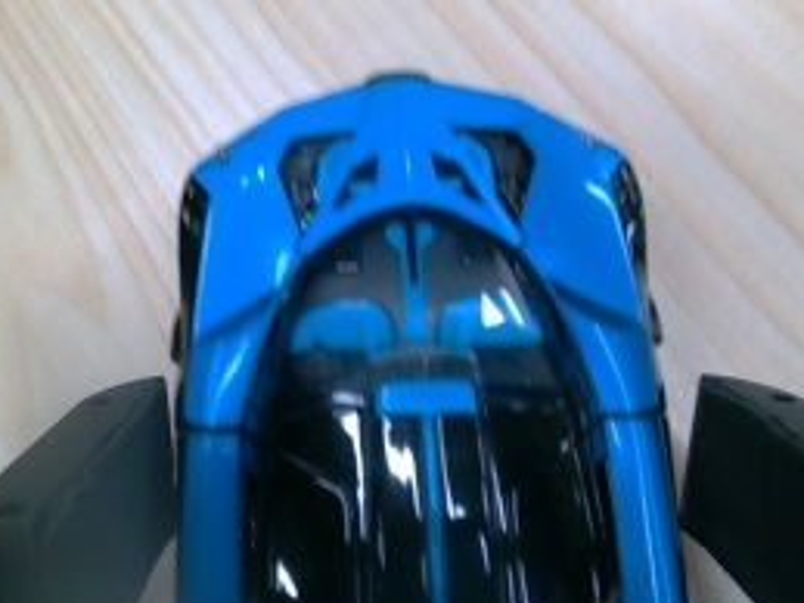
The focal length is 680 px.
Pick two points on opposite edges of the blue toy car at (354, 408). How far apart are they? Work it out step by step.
Real span: about 5.6 cm
Edge pixels: (178, 408), (662, 408)
Apparent span = 662 - 178 = 484 px
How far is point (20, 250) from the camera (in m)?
0.12
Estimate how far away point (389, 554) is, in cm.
6.6
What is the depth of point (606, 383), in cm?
7.6
